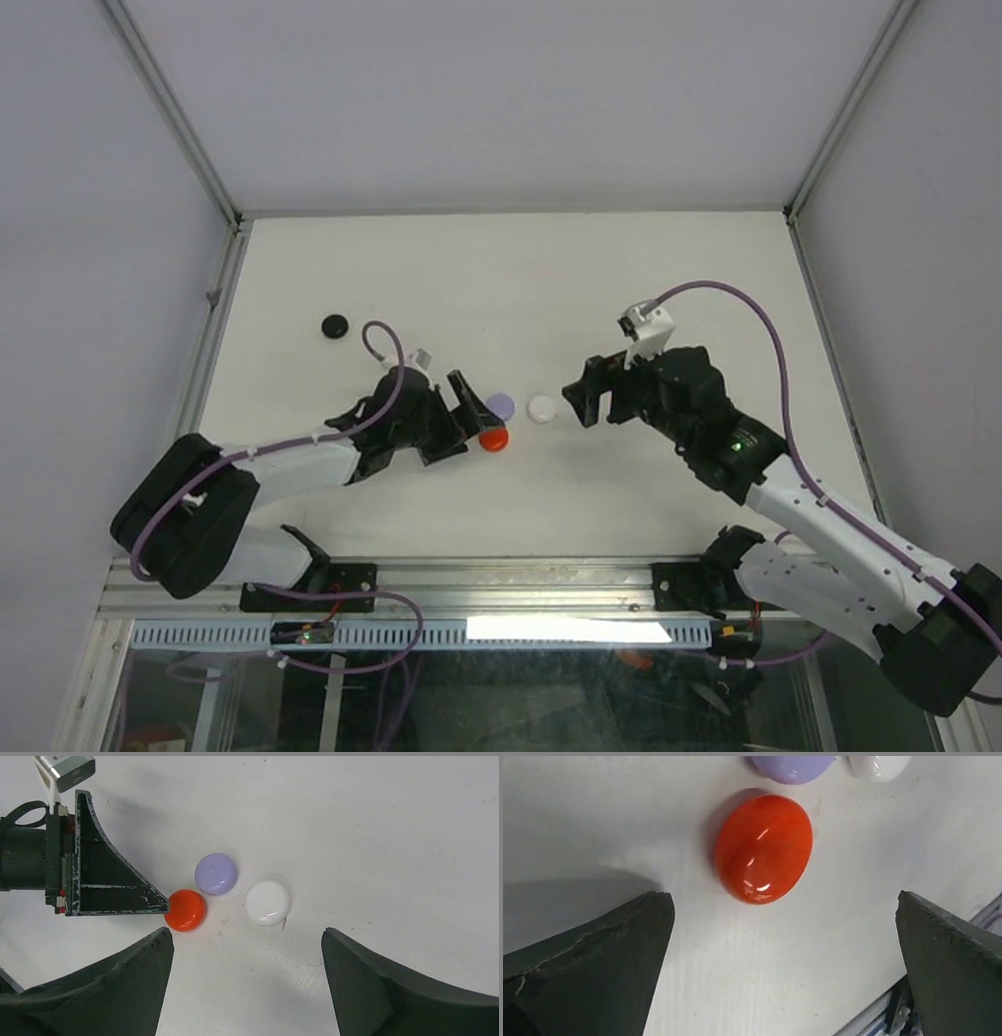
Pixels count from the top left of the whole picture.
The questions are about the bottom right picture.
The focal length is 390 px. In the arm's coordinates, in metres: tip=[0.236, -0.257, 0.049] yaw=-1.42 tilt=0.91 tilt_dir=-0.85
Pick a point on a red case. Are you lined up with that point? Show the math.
Red case: pixel (763, 848)
Spot straight below the gripper: (752, 883)
Gap right in the image: about 0.006 m
Gap up in the image: about 0.014 m
Image right, in the arm's axes = (cos(yaw), sin(yaw)) = (cos(-1.42), sin(-1.42)) = (0.150, -0.989)
Image up, in the arm's axes = (-sin(yaw), cos(yaw)) = (0.989, 0.150)
Move = gap right * image right + gap up * image up = 0.006 * (0.150, -0.989) + 0.014 * (0.989, 0.150) = (0.015, -0.004) m
Goal = tip + move = (0.236, -0.257) + (0.015, -0.004) = (0.251, -0.261) m
Distance to move = sqrt(0.015^2 + (-0.004)^2) = 0.016 m
Lined up (within 0.02 m)? 0.016 < 0.02, so yes
